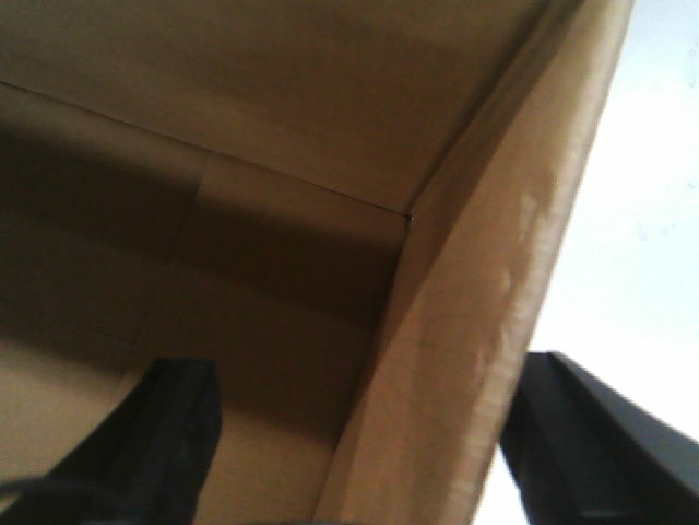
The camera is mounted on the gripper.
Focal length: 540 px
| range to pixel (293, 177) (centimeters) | 33.6 |
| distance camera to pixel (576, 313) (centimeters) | 35.5 |
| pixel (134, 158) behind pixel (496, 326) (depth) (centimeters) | 23.8 |
